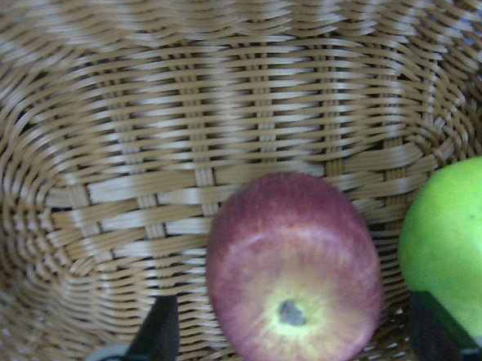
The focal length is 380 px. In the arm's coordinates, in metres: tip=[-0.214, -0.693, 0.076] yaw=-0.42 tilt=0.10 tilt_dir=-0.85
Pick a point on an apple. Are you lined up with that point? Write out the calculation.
Apple: pixel (292, 274)
Where the gripper would land: (291, 302)
Gap right in the image ≈ -0.002 m
Gap up in the image ≈ 0.022 m
Image right, in the arm's axes = (cos(yaw), sin(yaw)) = (cos(-0.42), sin(-0.42)) = (0.913, -0.408)
Image up, in the arm's axes = (-sin(yaw), cos(yaw)) = (0.408, 0.913)
Move = gap right × image right + gap up × image up = -0.002 × (0.913, -0.408) + 0.022 × (0.408, 0.913) = (0.007, 0.021) m
Target = tip + move = (-0.214, -0.693) + (0.007, 0.021) = (-0.207, -0.672) m
Length of the move = √(0.007² + 0.021²) = 0.022 m
Lined up (within 0.02 m)? 0.022 ≥ 0.02, so no
